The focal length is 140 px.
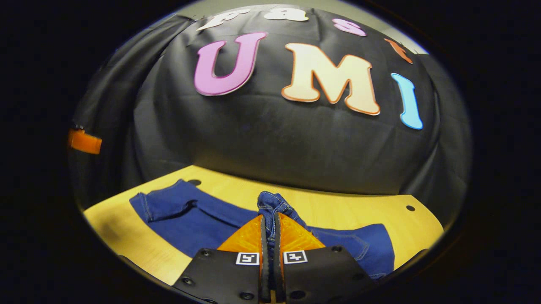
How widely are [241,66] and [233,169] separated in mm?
491

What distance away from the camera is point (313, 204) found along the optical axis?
466mm

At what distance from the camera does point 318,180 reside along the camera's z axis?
1.753 feet

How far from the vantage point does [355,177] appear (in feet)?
1.644

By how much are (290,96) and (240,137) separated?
10.08 inches

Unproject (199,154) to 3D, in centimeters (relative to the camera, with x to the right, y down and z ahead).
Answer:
(-33.5, -0.5, 57.3)

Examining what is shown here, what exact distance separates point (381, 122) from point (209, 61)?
0.756 m

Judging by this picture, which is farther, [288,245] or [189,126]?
[189,126]

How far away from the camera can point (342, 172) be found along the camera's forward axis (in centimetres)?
49.8

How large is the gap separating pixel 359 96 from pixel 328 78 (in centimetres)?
13.6

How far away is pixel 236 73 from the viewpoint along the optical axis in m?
0.407

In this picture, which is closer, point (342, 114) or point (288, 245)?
point (288, 245)

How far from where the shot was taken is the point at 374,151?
41.9cm

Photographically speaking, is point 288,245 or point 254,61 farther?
point 254,61

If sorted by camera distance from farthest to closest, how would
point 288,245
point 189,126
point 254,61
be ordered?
point 189,126 → point 254,61 → point 288,245

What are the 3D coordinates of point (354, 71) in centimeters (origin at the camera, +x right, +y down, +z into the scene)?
(32.3, -36.7, 34.3)

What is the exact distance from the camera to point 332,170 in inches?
19.74

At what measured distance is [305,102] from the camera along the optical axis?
422mm

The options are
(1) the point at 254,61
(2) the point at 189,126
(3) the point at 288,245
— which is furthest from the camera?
(2) the point at 189,126

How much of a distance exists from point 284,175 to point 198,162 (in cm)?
41.9

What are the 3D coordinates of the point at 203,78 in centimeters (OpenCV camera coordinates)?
(-28.9, -37.0, 43.4)

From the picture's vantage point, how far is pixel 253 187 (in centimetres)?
54.7

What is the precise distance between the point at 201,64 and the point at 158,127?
1.534 ft
